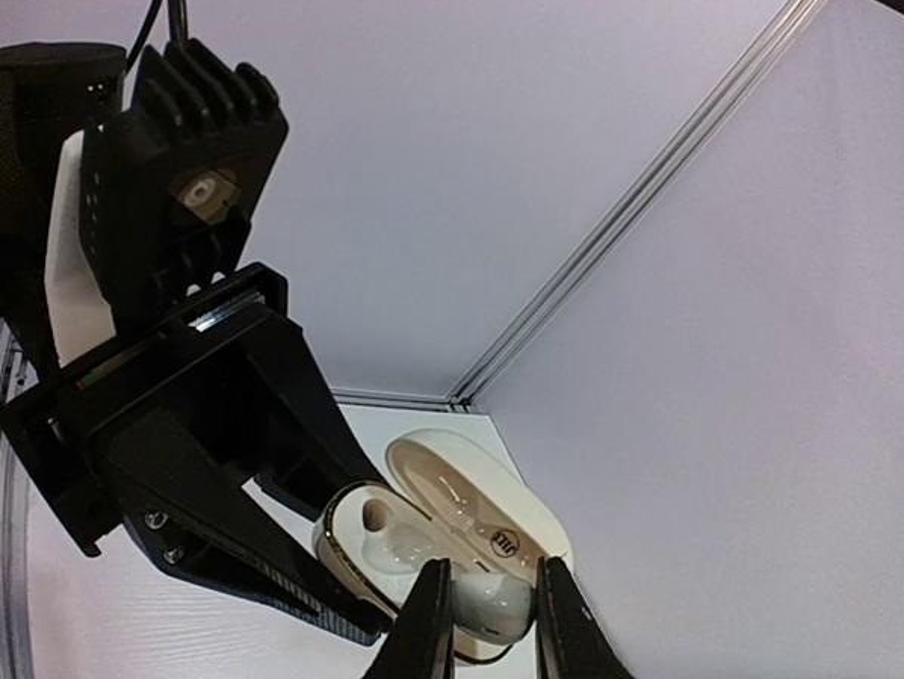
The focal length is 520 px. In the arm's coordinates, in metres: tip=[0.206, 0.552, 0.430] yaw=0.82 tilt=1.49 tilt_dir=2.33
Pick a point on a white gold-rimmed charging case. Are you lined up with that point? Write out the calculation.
White gold-rimmed charging case: at (469, 513)
Where the gripper would land if lowered vertically: (491, 580)
Error right in the image ≈ -0.004 m
Error up in the image ≈ 0.018 m
Image right, in the arm's axes = (cos(yaw), sin(yaw)) = (cos(0.82), sin(0.82)) = (0.682, 0.731)
Image up, in the arm's axes = (-sin(yaw), cos(yaw)) = (-0.731, 0.682)
Move = error right · image right + error up · image up = -0.004 · (0.682, 0.731) + 0.018 · (-0.731, 0.682) = (-0.016, 0.009) m
New position = tip + move = (0.206, 0.552) + (-0.016, 0.009) = (0.190, 0.561) m
Distance to move = √((-0.016)² + 0.009²) = 0.018 m
Lined up (within 0.02 m)? 0.018 < 0.02, so yes
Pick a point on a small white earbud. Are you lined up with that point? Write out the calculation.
Small white earbud: at (492, 602)
Where the gripper would land if lowered vertically: (491, 580)
Error right in the image ≈ 0.001 m
Error up in the image ≈ -0.004 m
Image right, in the arm's axes = (cos(yaw), sin(yaw)) = (cos(0.82), sin(0.82)) = (0.682, 0.731)
Image up, in the arm's axes = (-sin(yaw), cos(yaw)) = (-0.731, 0.682)
Move = error right · image right + error up · image up = 0.001 · (0.682, 0.731) + (-0.004) · (-0.731, 0.682) = (0.004, -0.002) m
New position = tip + move = (0.206, 0.552) + (0.004, -0.002) = (0.210, 0.550) m
Distance to move = √(0.004² + (-0.002)²) = 0.004 m
Lined up (within 0.02 m)? 0.004 < 0.02, so yes
